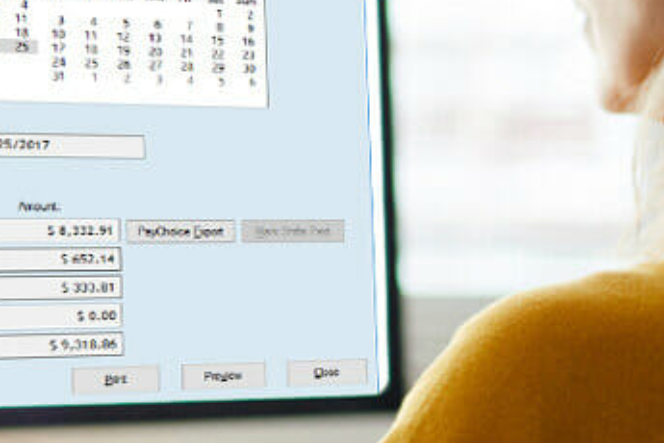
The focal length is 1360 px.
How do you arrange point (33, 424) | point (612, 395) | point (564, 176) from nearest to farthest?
point (612, 395) < point (33, 424) < point (564, 176)

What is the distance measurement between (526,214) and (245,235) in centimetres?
277

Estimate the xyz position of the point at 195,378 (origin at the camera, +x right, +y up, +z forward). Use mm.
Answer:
(-93, -107, 921)

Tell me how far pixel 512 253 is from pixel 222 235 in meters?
2.77

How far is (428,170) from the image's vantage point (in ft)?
11.7

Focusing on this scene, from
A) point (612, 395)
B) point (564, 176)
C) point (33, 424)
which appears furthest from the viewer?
point (564, 176)

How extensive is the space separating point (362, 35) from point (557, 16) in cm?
277

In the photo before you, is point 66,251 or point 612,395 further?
point 66,251

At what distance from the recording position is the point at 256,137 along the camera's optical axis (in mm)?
943

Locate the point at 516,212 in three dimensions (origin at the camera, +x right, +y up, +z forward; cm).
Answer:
(49, 2, 363)

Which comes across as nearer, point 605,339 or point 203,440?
point 605,339

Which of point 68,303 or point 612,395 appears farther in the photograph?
point 68,303

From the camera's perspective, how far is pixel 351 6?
984 mm

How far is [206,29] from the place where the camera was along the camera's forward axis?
93 cm

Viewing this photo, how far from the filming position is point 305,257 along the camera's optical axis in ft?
3.11

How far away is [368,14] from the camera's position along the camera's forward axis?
3.25 ft

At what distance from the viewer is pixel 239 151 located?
94cm

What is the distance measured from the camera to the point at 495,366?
582mm

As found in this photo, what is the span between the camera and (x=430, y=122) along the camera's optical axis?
11.7 ft

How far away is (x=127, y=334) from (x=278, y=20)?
0.24 meters

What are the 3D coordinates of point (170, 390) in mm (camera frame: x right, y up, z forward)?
(-110, -114, 916)

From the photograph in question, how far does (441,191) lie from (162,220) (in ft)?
8.86

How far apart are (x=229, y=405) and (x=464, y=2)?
279 cm
